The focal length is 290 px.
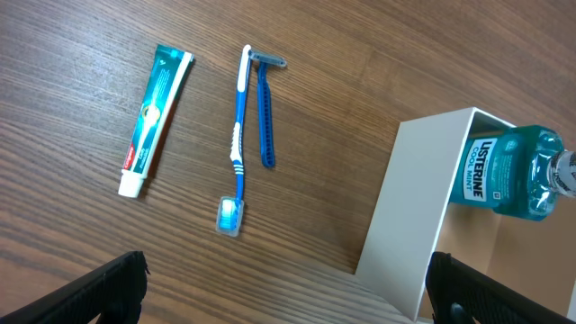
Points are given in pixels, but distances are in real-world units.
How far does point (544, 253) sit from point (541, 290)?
39mm

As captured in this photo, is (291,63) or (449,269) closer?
(449,269)

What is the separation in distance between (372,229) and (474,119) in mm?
150

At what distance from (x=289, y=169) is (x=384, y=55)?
0.175 meters

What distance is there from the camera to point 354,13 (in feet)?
1.081

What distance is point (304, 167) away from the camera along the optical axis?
314 mm

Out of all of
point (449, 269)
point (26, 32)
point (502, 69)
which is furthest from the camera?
point (502, 69)

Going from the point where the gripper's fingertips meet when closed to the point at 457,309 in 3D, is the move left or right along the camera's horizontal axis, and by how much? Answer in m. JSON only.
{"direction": "right", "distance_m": 0.048}

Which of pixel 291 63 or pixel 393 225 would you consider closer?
pixel 393 225

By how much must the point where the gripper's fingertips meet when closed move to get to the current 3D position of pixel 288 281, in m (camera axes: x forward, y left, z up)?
(0.214, -0.001, -0.092)

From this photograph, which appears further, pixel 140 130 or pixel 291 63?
pixel 291 63

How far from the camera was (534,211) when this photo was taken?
0.717ft

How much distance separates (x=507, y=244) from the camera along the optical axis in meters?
0.360

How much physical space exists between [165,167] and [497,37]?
17.27 inches

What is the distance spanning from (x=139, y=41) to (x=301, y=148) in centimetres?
18.9

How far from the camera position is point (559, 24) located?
1.328 feet

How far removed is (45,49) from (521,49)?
0.549 metres

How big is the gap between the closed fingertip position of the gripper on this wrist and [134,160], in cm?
21.4

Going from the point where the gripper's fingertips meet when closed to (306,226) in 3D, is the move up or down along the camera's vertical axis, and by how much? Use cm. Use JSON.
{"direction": "down", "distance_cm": 3.4}

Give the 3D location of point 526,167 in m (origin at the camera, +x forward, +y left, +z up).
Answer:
(0.219, -0.181, -0.004)

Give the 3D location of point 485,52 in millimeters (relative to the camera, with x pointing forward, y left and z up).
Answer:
(374, -255, 143)

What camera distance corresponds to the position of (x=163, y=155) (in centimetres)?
28.0

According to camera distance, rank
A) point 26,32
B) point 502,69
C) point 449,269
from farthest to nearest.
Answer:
1. point 502,69
2. point 26,32
3. point 449,269

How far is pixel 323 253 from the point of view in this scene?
31.8 centimetres

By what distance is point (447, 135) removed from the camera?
258 millimetres

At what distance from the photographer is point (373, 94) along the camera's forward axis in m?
0.334

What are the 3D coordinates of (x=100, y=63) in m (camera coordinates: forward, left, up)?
(0.267, 0.174, 0.092)
